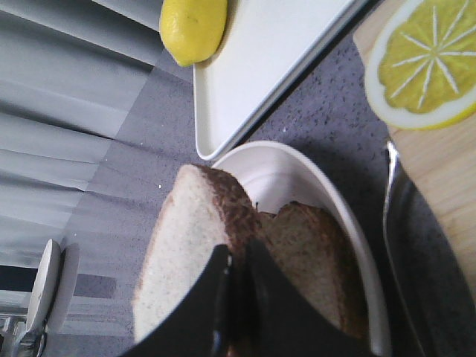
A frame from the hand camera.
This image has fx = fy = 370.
Once the photo is flipped left to right, which side of the frame holds the wooden cutting board at (439, 158), left or right?
left
If the wooden cutting board at (439, 158) were pushed a little toward the right edge of the frame, would it get farther from the centre?
yes
